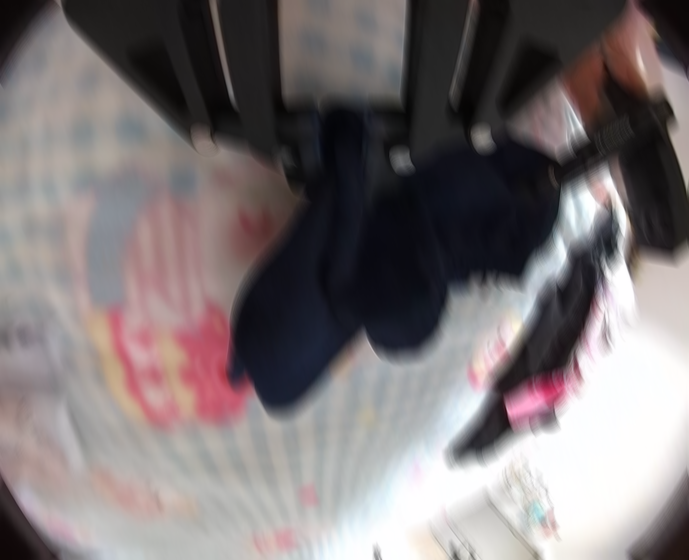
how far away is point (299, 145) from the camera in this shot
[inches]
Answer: 2.9 inches
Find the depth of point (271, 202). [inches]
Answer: 5.2 inches
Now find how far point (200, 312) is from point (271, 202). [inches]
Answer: 3.1 inches
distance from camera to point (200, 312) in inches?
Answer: 5.6 inches
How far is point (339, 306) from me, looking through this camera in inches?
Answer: 4.7 inches
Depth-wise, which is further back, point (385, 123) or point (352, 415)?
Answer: point (352, 415)
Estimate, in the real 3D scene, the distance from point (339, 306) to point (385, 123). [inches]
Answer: 3.1 inches
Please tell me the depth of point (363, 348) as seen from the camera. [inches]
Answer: 7.8 inches
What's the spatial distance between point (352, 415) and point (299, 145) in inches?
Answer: 9.4 inches
